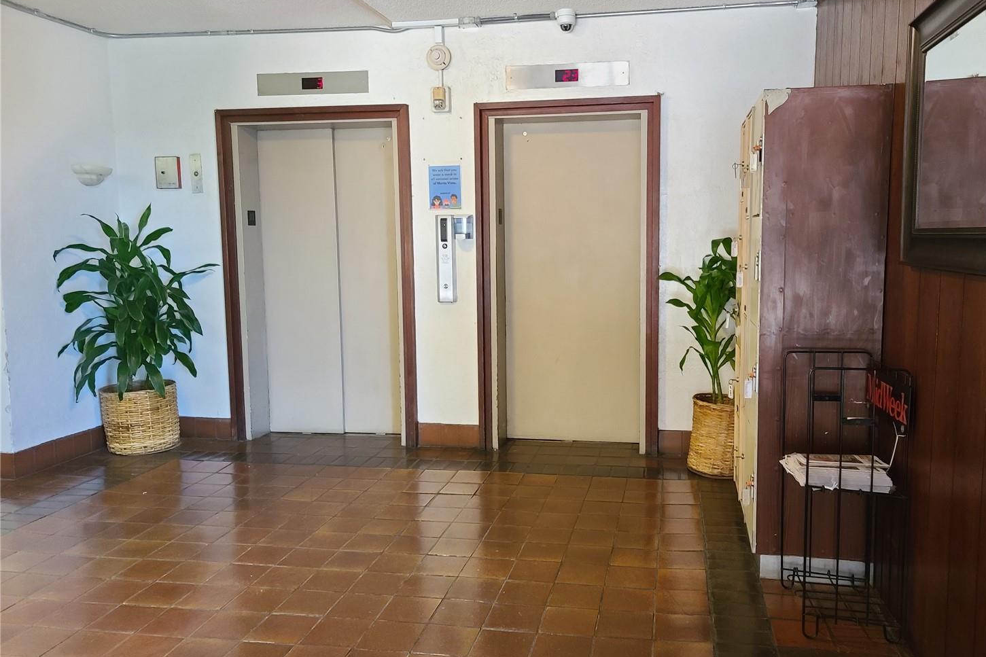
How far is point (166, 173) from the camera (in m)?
5.36
